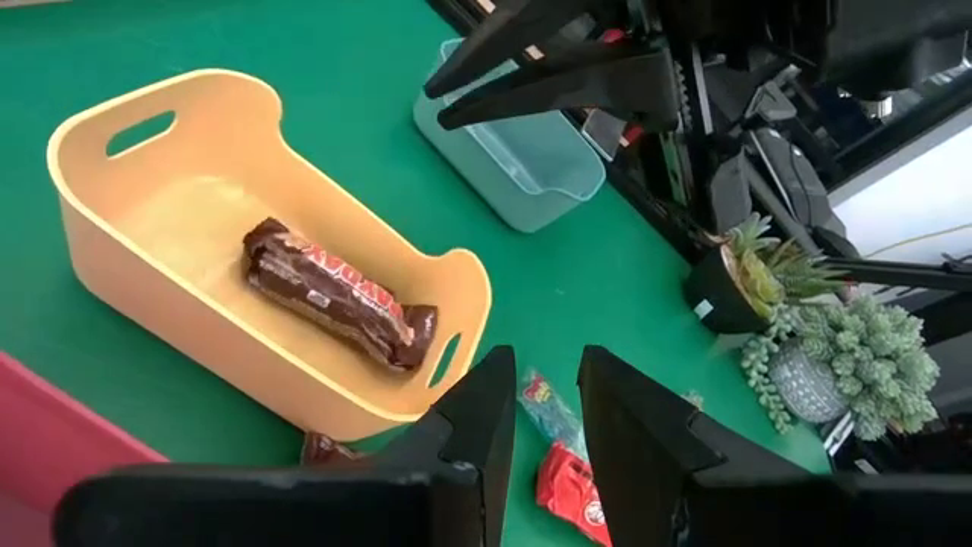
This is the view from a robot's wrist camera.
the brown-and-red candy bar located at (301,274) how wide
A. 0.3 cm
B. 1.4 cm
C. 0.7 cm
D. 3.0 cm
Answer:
D. 3.0 cm
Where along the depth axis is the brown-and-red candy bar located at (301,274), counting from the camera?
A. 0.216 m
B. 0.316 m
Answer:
A. 0.216 m
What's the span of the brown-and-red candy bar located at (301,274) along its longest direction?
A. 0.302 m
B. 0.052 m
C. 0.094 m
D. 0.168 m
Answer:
C. 0.094 m
